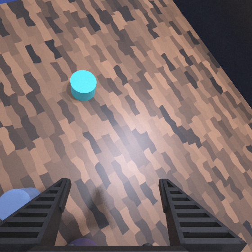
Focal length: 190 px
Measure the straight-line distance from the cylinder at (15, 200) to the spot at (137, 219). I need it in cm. 16.3 centimetres
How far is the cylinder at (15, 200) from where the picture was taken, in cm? 18.6 centimetres
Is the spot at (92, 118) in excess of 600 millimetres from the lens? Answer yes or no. No
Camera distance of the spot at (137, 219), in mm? 269 millimetres
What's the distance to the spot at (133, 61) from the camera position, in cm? 34.4 centimetres
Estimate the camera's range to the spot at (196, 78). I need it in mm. 368 millimetres
